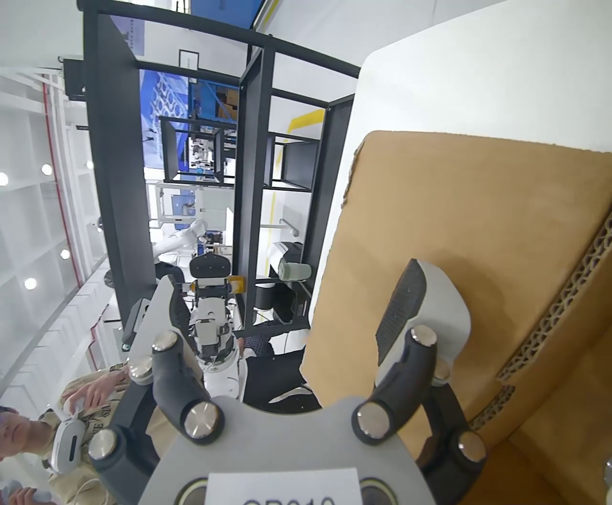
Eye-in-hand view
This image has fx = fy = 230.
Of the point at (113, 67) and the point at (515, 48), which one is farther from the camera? the point at (113, 67)
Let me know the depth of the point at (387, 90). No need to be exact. ~0.35m
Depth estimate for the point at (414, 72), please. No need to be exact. ~0.30m
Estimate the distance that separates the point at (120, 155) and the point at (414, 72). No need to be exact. ~0.61m
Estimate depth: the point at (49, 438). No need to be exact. ~0.68m
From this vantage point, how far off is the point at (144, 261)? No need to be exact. ~0.70m
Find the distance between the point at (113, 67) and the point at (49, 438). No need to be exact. ~1.08m
